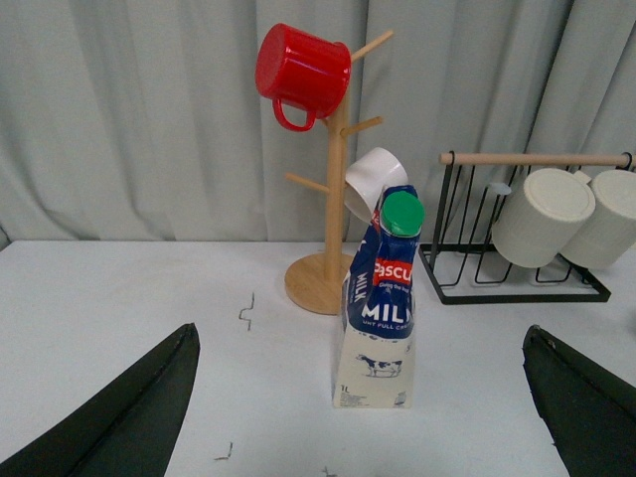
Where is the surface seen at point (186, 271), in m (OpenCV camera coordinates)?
(-0.190, 0.039, 0.572)

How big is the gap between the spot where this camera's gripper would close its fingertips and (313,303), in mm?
399

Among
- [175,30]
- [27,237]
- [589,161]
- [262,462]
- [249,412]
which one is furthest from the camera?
[27,237]

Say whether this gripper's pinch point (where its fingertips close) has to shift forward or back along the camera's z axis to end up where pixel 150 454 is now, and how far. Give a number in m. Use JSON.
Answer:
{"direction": "back", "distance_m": 0.024}

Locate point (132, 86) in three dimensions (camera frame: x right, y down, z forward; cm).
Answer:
(-23.0, -19.6, 49.0)

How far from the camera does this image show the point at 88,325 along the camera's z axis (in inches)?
18.61

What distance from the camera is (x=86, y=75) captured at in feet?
1.532

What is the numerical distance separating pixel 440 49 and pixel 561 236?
0.842 feet

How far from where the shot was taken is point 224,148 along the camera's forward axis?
1.746ft

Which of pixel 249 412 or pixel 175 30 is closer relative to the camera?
pixel 249 412

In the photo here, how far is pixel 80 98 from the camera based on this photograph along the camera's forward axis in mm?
483

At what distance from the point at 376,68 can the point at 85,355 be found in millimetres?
468

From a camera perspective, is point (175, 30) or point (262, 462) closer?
point (262, 462)

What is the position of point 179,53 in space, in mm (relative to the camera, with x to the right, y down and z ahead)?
(-161, -222, 457)

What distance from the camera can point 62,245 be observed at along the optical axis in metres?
0.629

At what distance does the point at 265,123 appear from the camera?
50.7 centimetres

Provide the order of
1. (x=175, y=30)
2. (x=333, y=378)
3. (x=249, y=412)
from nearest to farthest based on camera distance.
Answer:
(x=249, y=412) → (x=333, y=378) → (x=175, y=30)

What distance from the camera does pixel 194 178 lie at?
0.555m

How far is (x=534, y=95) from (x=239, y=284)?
464 millimetres

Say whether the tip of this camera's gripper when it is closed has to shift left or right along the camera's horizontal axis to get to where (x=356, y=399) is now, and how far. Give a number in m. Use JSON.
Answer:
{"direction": "right", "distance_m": 0.027}

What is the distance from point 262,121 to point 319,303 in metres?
0.241

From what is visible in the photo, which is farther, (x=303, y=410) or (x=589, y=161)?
(x=589, y=161)

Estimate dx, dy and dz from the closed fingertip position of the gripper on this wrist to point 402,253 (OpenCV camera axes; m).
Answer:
(0.055, -0.014, 0.197)

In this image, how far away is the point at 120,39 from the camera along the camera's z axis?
46.0 centimetres

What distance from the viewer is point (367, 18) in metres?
0.456

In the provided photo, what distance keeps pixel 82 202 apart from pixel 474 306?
0.569m

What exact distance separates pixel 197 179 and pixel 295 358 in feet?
0.944
